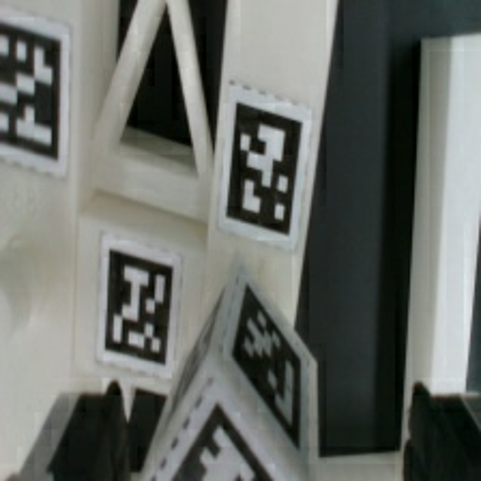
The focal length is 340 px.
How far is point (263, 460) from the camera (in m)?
0.074
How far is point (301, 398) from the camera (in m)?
0.088
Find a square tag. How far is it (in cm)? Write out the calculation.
Position in the image: (138, 284)
Edges: (101, 304), (180, 308)
Apparent size = sqrt((180 - 101)**2 + (308 - 304)**2) = 79 px
Physical size ~ 2.5 cm
Depth = focal length * physical size / apparent size = 340 * 2.5 / 79 = 10.8 cm
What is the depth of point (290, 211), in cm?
10.7
